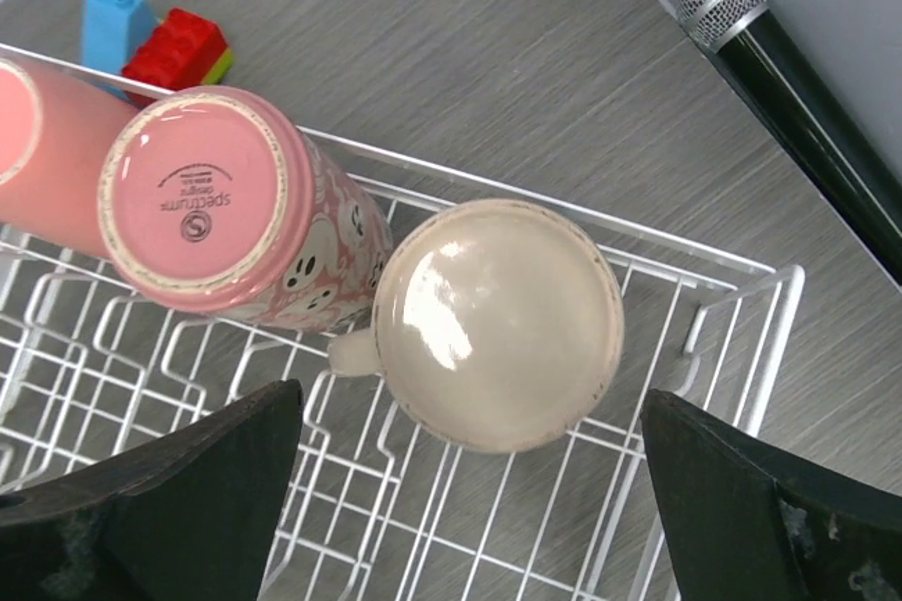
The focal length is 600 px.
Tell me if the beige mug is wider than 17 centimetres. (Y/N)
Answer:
N
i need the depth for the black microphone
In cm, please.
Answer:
The depth is 35.4 centimetres.
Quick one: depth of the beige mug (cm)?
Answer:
I'd say 17.3 centimetres.
